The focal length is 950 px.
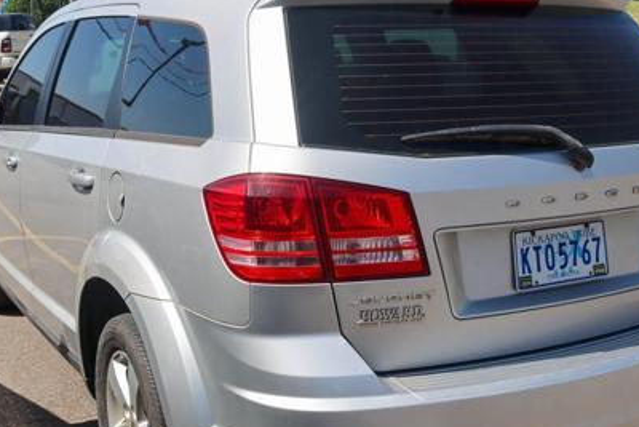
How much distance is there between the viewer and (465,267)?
254 cm

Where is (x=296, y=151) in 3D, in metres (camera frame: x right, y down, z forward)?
(-0.06, -0.16, 2.47)

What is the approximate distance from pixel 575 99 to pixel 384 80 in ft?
2.13

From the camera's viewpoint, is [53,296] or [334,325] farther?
[53,296]

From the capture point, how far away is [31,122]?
4243 mm

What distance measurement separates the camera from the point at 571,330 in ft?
8.84

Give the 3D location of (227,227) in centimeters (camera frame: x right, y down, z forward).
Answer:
(-24, 4, 250)

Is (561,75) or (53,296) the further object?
(53,296)

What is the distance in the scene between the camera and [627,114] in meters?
2.95

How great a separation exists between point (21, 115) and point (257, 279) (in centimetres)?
241

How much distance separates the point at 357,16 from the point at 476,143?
0.50 m

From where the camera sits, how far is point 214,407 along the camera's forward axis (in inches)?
100

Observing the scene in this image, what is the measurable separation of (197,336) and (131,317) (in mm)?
441

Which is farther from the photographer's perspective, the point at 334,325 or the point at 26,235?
the point at 26,235

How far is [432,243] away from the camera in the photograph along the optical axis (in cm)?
248

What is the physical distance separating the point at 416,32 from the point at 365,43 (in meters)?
0.18

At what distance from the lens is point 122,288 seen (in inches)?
117

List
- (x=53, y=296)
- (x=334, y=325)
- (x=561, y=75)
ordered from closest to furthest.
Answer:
(x=334, y=325)
(x=561, y=75)
(x=53, y=296)

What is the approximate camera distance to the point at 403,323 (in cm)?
246

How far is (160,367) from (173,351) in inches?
3.4

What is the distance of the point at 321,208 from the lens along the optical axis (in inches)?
95.5

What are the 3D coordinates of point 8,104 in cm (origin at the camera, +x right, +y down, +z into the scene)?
(-150, -52, 466)

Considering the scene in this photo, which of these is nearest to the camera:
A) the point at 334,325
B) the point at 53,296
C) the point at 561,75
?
the point at 334,325
